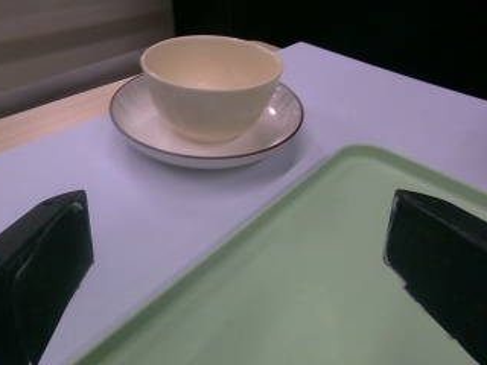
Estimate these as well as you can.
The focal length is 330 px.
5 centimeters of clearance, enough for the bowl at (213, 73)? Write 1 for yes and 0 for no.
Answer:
0
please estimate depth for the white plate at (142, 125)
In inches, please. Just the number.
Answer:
12.7
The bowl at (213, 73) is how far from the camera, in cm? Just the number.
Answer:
34.1
